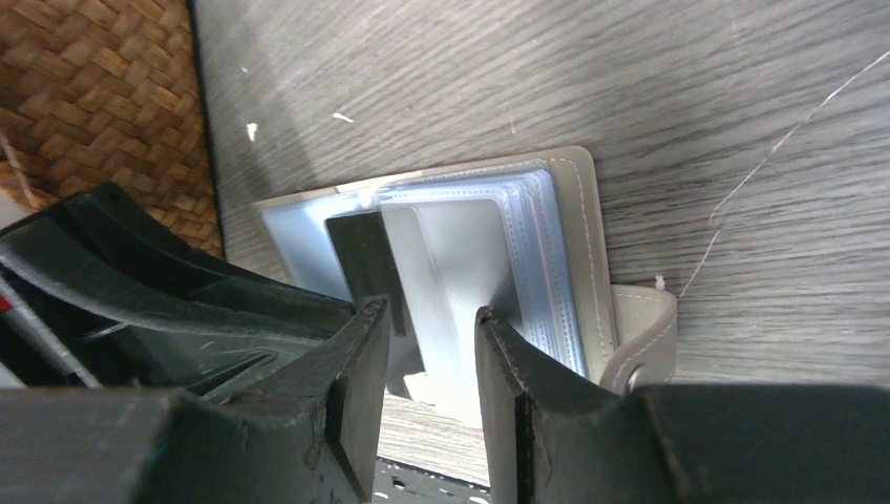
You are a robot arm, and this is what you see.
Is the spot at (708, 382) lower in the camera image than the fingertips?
yes
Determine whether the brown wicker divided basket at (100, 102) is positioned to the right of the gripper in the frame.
no
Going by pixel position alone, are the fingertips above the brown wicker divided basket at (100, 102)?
no
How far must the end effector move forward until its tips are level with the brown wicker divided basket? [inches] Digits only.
3.3
